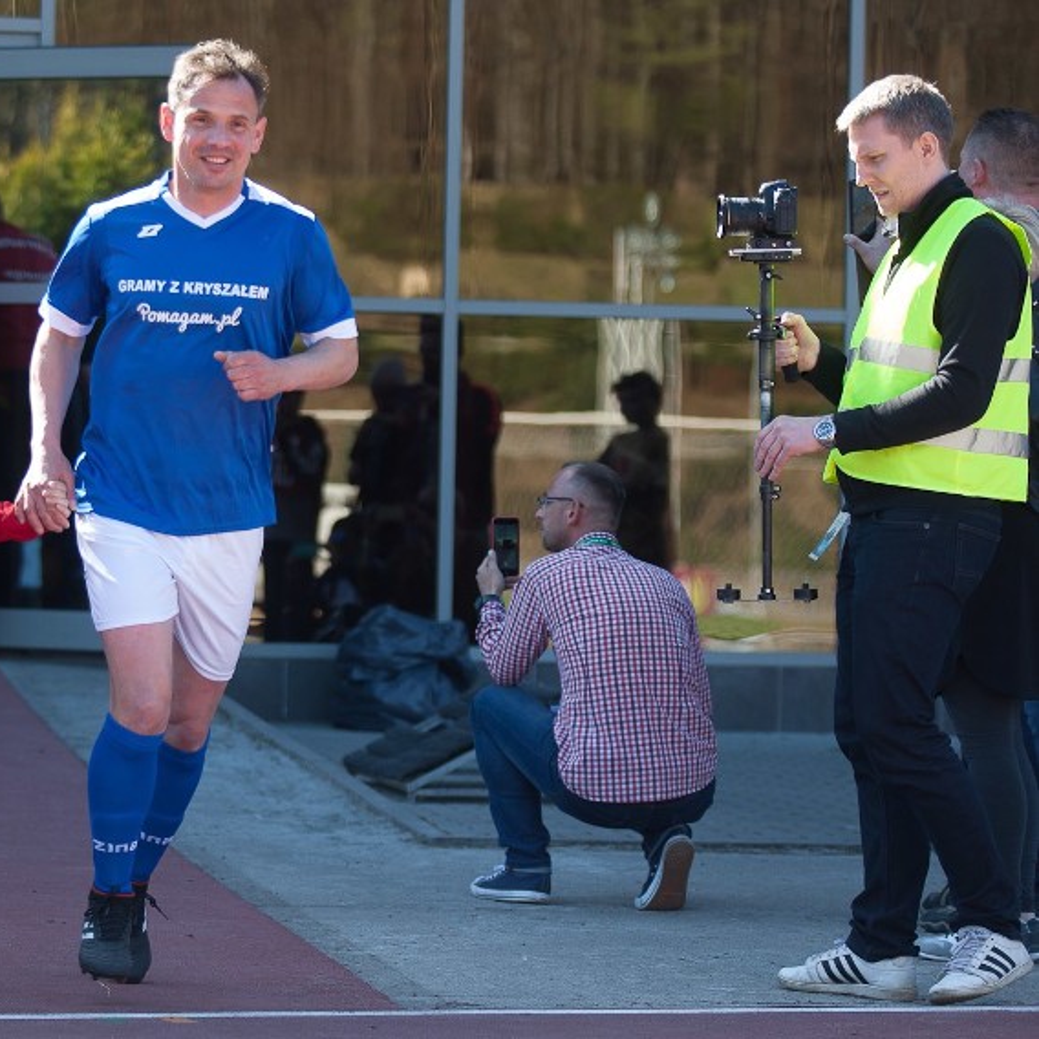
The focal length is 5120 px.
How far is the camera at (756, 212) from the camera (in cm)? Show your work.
Edge pixels: (715, 209), (797, 209)
Real size ≈ 19.8 cm
Size in the image = 797 - 715 = 82 px
Depth = focal length * real size / size in the image = 5120 * 19.8 / 82 = 1236.3 cm
